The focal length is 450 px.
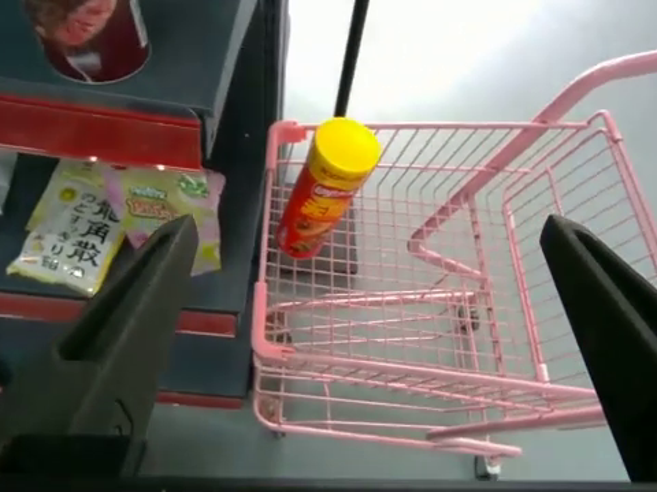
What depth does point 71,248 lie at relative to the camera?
64.5 cm

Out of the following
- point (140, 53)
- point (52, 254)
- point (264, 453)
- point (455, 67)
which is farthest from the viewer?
point (455, 67)

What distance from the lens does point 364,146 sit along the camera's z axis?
0.448 meters

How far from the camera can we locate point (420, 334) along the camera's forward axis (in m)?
1.182

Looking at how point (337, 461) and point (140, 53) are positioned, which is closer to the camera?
point (140, 53)

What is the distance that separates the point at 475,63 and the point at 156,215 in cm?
169.1

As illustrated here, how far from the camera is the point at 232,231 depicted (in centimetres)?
70.7

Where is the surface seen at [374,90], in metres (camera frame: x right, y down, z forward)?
(0.175, -0.597, 1.718)

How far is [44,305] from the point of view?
0.644 metres

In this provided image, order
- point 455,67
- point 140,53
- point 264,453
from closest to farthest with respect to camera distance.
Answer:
1. point 140,53
2. point 264,453
3. point 455,67

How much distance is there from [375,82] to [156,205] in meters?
1.365

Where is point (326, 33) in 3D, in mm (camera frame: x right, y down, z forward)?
(-9, -822, 1724)

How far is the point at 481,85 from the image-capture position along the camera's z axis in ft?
5.947

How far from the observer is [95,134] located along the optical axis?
0.291 metres

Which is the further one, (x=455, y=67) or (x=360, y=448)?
(x=455, y=67)

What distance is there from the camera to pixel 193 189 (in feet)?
1.776

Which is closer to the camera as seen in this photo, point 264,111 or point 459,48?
point 264,111

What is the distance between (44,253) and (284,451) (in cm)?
68.0

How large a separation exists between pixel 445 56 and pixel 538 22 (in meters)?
0.564

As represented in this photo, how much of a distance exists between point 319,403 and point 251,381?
169 millimetres

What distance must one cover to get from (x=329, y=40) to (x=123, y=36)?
1.594 metres

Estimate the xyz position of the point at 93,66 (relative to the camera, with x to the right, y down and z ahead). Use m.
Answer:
(-0.143, -0.109, 0.271)

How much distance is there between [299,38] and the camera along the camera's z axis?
169.0 centimetres
